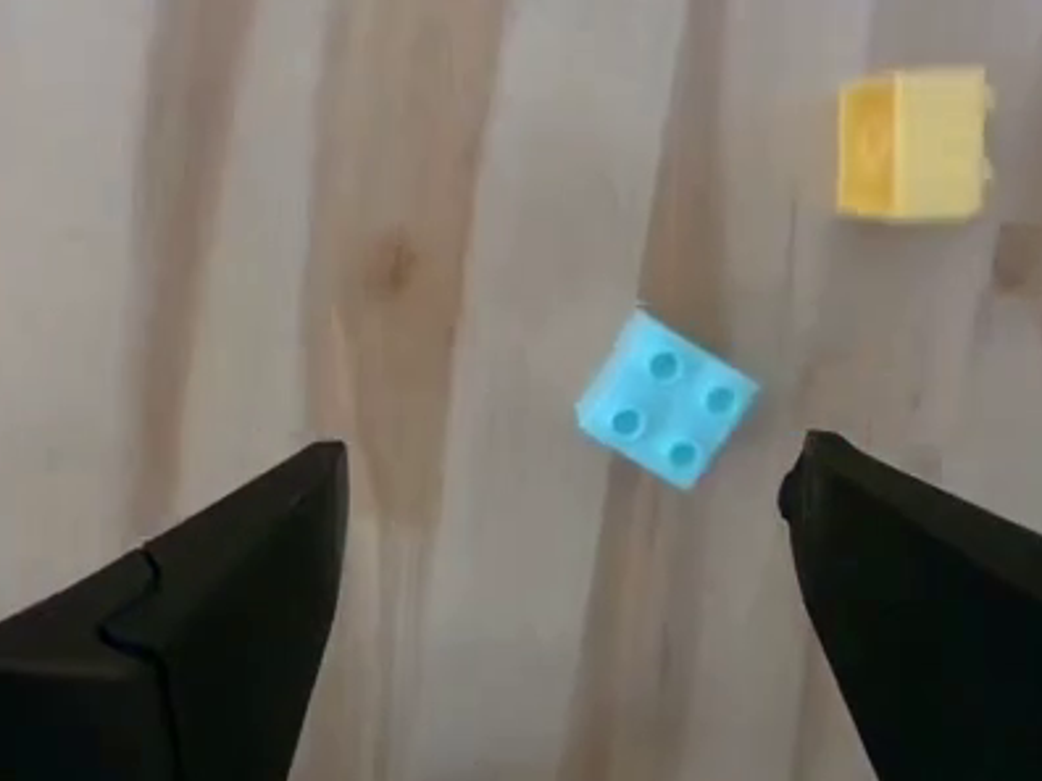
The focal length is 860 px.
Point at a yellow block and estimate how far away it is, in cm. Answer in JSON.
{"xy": [914, 138], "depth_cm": 18.5}
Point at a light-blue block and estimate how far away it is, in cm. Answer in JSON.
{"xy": [667, 401], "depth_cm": 20.6}
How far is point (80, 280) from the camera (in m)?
0.222
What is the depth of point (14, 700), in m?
0.044
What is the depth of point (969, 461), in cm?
23.1
